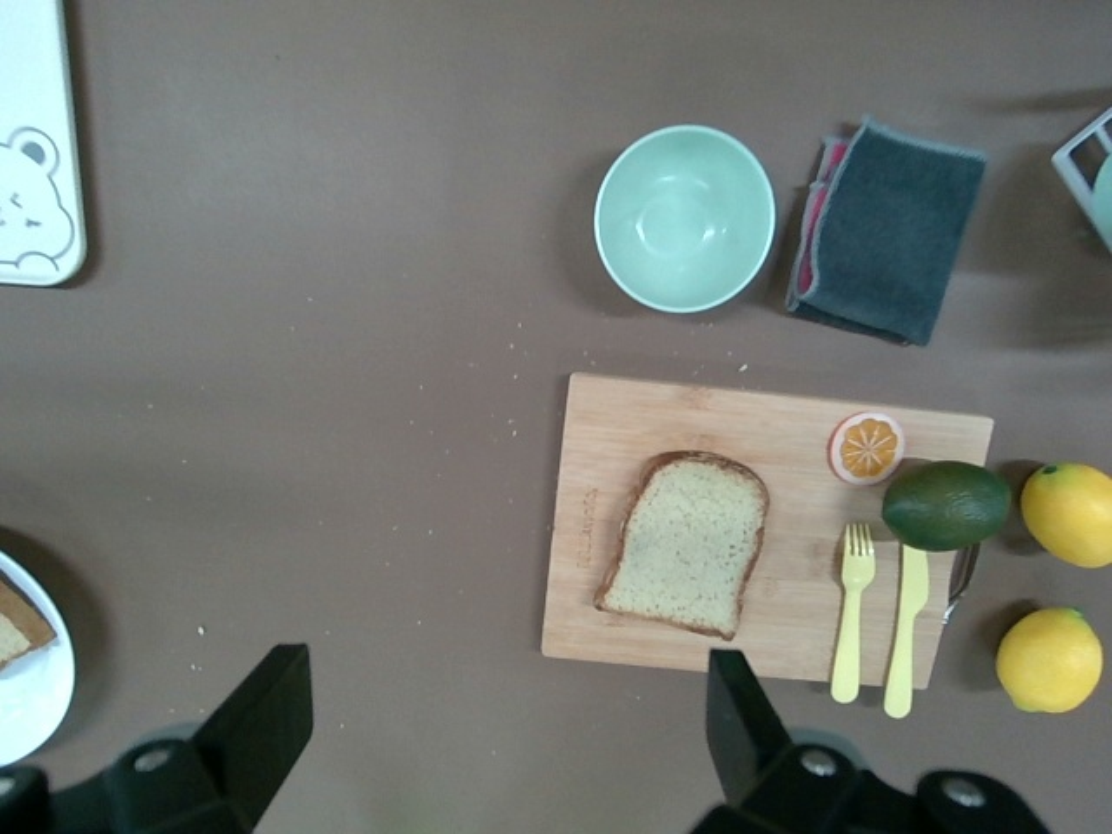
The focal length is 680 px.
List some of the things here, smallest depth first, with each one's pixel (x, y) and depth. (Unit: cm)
- green avocado: [947, 504]; 46.3 cm
- dark teal cloth: [883, 245]; 47.6 cm
- mint green bowl: [683, 218]; 47.8 cm
- yellow lemon: [1065, 506]; 48.9 cm
- white bear tray: [42, 231]; 49.7 cm
- yellow lemon: [1052, 659]; 51.1 cm
- orange slice: [867, 447]; 51.1 cm
- wooden cutting board: [612, 426]; 51.5 cm
- bread slice: [690, 539]; 51.7 cm
- yellow fork: [859, 558]; 52.5 cm
- bread slice: [23, 629]; 52.7 cm
- yellow knife: [914, 577]; 53.5 cm
- white plate: [37, 688]; 55.8 cm

